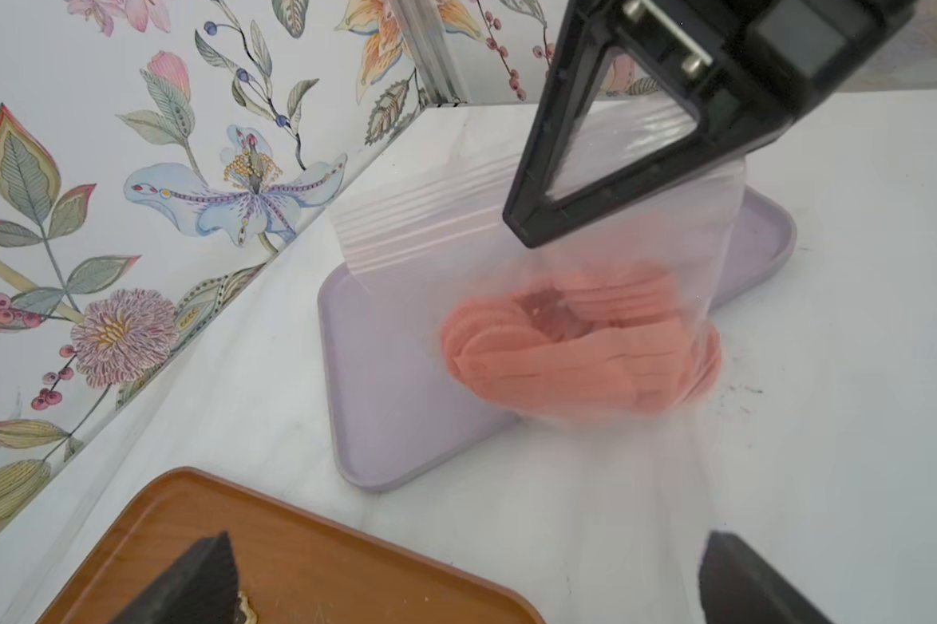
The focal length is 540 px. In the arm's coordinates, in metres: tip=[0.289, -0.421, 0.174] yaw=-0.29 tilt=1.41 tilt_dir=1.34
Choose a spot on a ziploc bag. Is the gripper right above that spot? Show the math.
Ziploc bag: pixel (608, 337)
Where the gripper would land: below the image
Error right in the image ≈ 0.033 m
Error up in the image ≈ 0.092 m
Image right, in the arm's axes = (cos(yaw), sin(yaw)) = (cos(-0.29), sin(-0.29)) = (0.958, -0.286)
Image up, in the arm's axes = (-sin(yaw), cos(yaw)) = (0.286, 0.958)
Move = error right × image right + error up × image up = 0.033 × (0.958, -0.286) + 0.092 × (0.286, 0.958) = (0.058, 0.079) m
Goal = tip + move = (0.289, -0.421) + (0.058, 0.079) = (0.347, -0.342) m
Distance to move = √(0.058² + 0.079²) = 0.098 m
Lined up (within 0.02 m)? 0.098 ≥ 0.02, so no
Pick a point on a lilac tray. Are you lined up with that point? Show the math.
Lilac tray: pixel (406, 417)
Where the gripper would land: below the image
Error right in the image ≈ -0.097 m
Error up in the image ≈ 0.168 m
Image right, in the arm's axes = (cos(yaw), sin(yaw)) = (cos(-0.29), sin(-0.29)) = (0.958, -0.286)
Image up, in the arm's axes = (-sin(yaw), cos(yaw)) = (0.286, 0.958)
Move = error right × image right + error up × image up = -0.097 × (0.958, -0.286) + 0.168 × (0.286, 0.958) = (-0.045, 0.189) m
Goal = tip + move = (0.289, -0.421) + (-0.045, 0.189) = (0.244, -0.232) m
Distance to move = √((-0.045)² + 0.189²) = 0.194 m
Lined up (within 0.02 m)? 0.194 ≥ 0.02, so no
